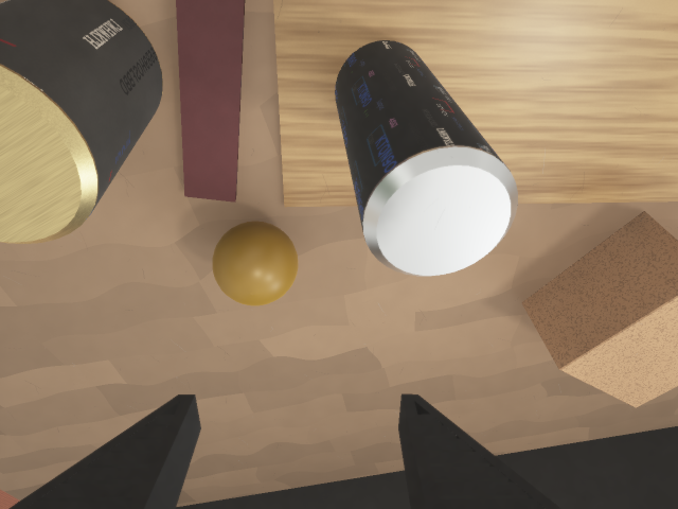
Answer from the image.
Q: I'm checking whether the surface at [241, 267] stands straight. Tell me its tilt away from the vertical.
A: 52°
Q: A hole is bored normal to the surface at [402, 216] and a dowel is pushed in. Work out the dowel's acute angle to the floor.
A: 90°
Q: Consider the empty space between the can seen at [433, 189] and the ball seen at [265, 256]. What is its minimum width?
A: 7.9 cm
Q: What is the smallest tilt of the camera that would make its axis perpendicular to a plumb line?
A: 50°
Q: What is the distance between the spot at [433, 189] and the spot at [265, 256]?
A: 15.1 cm
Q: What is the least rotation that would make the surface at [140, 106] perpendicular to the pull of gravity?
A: 90°
